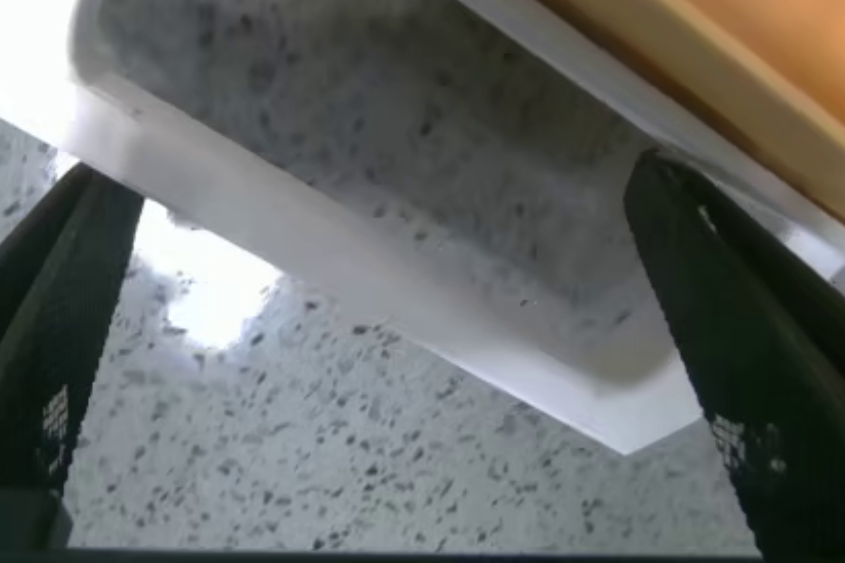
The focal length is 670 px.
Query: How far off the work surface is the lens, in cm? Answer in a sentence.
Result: It's 14.0 cm up.
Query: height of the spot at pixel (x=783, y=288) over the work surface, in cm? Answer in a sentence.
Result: Its height is 6.6 cm.
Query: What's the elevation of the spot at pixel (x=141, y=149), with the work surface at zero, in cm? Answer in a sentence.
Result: It's 3.6 cm up.
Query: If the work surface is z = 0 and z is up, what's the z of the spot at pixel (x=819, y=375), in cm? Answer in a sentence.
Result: It's 8.0 cm up.
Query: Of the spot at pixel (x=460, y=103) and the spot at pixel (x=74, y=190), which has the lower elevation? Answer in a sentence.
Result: The spot at pixel (x=460, y=103) is lower.
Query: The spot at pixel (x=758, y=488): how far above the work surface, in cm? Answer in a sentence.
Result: Its height is 7.6 cm.
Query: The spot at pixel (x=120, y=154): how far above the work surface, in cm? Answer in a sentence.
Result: Its height is 3.6 cm.
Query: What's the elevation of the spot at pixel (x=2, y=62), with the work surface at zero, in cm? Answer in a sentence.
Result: It's 3.7 cm up.
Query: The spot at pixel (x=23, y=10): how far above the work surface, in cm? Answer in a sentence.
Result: It's 3.7 cm up.
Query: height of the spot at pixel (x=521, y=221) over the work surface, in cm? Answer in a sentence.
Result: Its height is 0.0 cm.
